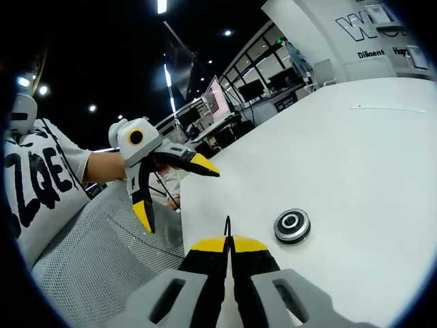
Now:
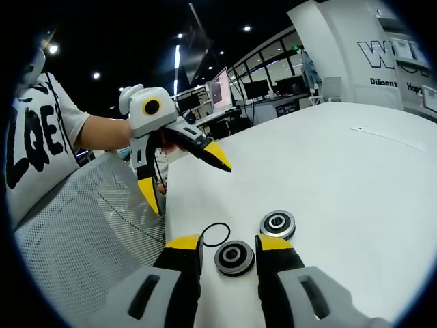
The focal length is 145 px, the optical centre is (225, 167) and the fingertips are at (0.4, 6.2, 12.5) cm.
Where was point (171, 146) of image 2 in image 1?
[165, 167]
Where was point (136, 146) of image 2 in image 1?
[130, 174]
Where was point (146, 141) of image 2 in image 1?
[138, 168]
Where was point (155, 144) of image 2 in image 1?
[148, 169]
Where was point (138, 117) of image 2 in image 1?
[126, 148]
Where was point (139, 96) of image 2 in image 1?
[123, 129]
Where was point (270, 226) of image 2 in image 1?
[283, 227]
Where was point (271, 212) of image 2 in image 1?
[283, 213]
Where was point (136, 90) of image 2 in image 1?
[121, 125]
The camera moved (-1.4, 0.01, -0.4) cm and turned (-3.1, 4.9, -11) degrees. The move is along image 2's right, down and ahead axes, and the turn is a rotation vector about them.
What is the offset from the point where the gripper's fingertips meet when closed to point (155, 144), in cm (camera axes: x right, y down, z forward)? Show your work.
Same point in image 1: (148, 169)
Lens distortion: too large to triangulate
Depth by eye ≈ 22.2 cm
Right of the camera ≈ -11.8 cm
Down from the camera ≈ -3.9 cm
Offset = (right, down, depth) - fingertips = (-11.8, -3.9, 22.2) - (0.4, 6.2, 12.5) = (-12.2, -10.1, 9.7) cm
Would the fingertips close on that exact spot? no
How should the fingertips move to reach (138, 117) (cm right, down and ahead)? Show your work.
Same point in image 1: (126, 148)
Lens distortion: too large to triangulate
Depth by eye ≈ 17.0 cm
Right of the camera ≈ -12.3 cm
Down from the camera ≈ -7.2 cm
Offset = (right, down, depth) - fingertips = (-12.3, -7.2, 17.0) - (0.4, 6.2, 12.5) = (-12.7, -13.4, 4.5) cm
Would the fingertips close on that exact spot? no
